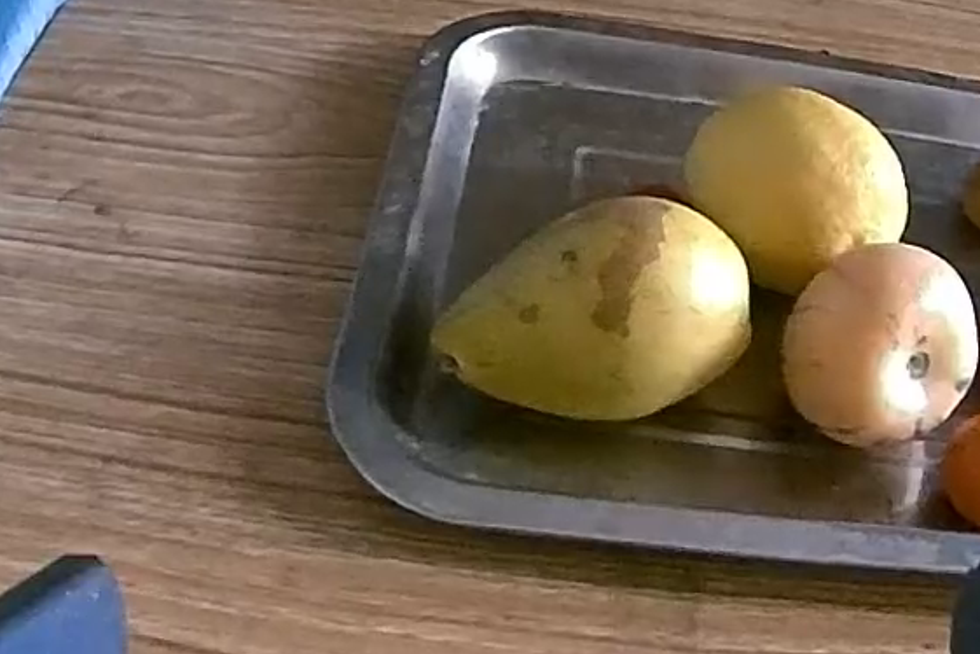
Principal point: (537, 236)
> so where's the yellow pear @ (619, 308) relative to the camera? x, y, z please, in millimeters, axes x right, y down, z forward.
(17, 12, 289)
